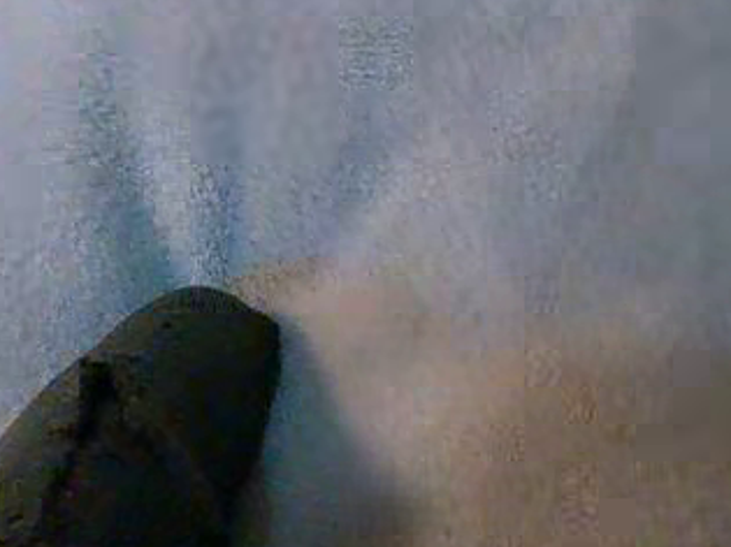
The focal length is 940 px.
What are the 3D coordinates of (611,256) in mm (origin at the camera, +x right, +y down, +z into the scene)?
(24, -2, 91)

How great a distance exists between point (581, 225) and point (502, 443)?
23 millimetres

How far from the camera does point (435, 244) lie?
0.095 metres

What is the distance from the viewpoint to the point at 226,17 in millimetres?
106

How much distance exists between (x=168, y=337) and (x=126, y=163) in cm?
2.5

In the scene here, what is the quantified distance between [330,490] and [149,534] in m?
0.022

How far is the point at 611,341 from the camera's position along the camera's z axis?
89 millimetres

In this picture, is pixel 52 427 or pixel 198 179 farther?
pixel 198 179

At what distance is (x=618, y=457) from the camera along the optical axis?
86mm

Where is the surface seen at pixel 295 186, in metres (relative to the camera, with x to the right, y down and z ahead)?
(-0.007, -0.009, 0.101)

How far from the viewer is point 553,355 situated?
0.090 metres

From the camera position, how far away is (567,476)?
0.282ft

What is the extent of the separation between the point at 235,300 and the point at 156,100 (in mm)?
24

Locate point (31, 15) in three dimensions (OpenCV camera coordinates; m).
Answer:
(-0.038, -0.030, 0.114)

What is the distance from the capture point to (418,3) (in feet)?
0.334

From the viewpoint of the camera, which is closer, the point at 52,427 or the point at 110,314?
the point at 52,427

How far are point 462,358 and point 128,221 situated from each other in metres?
0.038

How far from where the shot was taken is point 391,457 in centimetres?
9.0

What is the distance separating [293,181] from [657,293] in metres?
0.039

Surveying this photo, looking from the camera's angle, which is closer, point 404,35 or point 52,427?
point 52,427

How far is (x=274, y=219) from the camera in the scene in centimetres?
10.1
